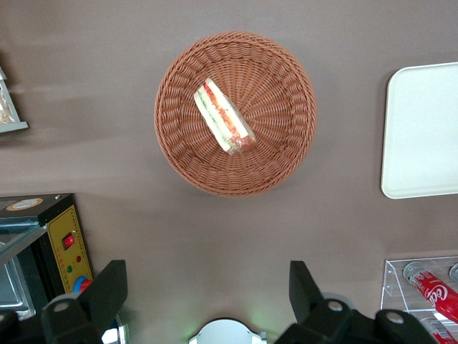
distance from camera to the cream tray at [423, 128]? ~55.6 cm
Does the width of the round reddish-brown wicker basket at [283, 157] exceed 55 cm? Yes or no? no
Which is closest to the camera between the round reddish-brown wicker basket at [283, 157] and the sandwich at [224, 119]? the sandwich
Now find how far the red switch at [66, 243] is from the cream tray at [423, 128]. ~75.9 cm
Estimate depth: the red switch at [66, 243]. ~56.0 cm
